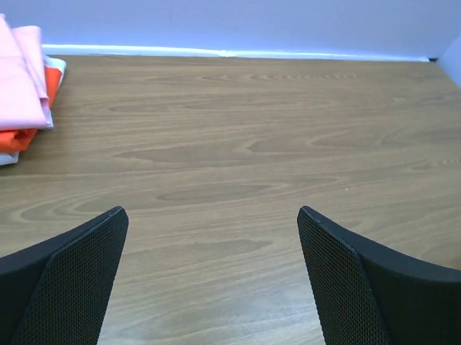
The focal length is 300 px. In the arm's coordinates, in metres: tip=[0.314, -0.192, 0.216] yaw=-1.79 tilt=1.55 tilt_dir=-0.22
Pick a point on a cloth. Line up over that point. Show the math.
Cloth: at (5, 88)
Where the gripper would land: (183, 315)
Error right in the picture ≈ -0.227 m
Error up in the picture ≈ 0.211 m
Picture right, in the arm's axes = (cos(yaw), sin(yaw)) = (cos(-1.79), sin(-1.79)) = (-0.217, -0.976)
Picture up, in the arm's axes = (-sin(yaw), cos(yaw)) = (0.976, -0.217)
Move = error right × picture right + error up × picture up = -0.227 × (-0.217, -0.976) + 0.211 × (0.976, -0.217) = (0.255, 0.176) m
New position = tip + move = (0.314, -0.192) + (0.255, 0.176) = (0.569, -0.016) m
Length of the move = √(0.255² + 0.176²) = 0.310 m
Lined up to begin with (within 0.02 m)? 0.310 ≥ 0.02, so no
